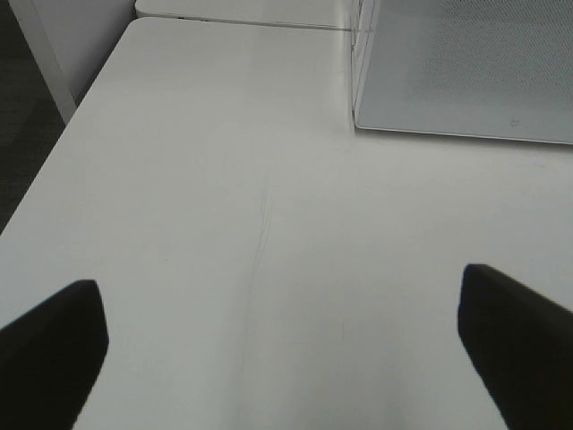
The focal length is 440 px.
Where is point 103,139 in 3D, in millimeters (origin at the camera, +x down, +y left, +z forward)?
(-65, 210, 516)

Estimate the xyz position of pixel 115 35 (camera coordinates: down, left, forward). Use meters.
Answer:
(-0.242, 0.256, 0.675)

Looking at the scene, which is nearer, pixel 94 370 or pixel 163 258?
pixel 94 370

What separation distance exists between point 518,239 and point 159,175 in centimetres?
37.1

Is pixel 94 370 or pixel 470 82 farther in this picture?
pixel 470 82

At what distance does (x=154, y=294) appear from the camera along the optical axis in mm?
388

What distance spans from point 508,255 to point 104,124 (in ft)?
1.525

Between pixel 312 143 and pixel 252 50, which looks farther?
pixel 252 50

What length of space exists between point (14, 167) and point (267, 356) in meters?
1.658

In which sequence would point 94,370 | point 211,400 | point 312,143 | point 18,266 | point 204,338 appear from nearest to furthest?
point 94,370 → point 211,400 → point 204,338 → point 18,266 → point 312,143

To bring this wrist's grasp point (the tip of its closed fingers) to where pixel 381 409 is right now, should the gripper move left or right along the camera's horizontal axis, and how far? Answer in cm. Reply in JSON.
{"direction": "right", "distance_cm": 7.2}

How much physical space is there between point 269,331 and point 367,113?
0.265 meters

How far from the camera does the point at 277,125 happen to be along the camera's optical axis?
0.537 metres

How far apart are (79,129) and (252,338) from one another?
334 millimetres

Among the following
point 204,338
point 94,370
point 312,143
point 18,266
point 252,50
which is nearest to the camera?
point 94,370

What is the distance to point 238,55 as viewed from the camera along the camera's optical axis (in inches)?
24.88

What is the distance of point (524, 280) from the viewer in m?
0.403

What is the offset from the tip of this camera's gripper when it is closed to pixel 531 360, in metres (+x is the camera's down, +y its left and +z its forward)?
(0.002, -0.051, -0.029)

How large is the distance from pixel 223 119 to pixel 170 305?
0.249 m

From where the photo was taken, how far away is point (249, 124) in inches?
21.19

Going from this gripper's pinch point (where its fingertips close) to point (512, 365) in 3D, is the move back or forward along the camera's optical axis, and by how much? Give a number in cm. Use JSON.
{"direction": "back", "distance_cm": 2.2}

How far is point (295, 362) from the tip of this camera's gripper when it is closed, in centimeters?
25.2

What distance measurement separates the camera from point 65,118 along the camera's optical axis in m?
0.599

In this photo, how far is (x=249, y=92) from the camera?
1.894 feet

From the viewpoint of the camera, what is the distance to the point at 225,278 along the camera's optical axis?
0.400m

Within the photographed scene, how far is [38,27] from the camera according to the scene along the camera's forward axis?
0.505 metres

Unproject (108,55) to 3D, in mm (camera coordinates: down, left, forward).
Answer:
(-205, 259, 655)
